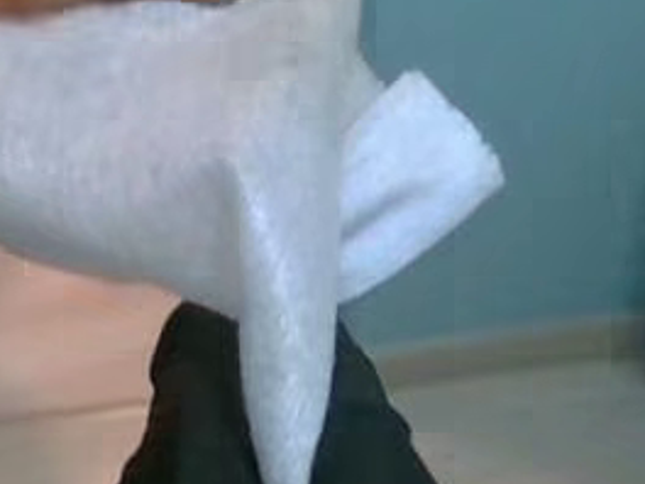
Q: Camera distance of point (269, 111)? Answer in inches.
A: 3.3 inches
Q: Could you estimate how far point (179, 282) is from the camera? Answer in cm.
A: 8.5 centimetres
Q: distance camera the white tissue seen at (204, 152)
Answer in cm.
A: 8.0 centimetres
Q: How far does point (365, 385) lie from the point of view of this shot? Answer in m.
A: 0.078 metres
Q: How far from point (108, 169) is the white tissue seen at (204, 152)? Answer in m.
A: 0.011 metres
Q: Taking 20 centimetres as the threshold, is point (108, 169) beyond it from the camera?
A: No
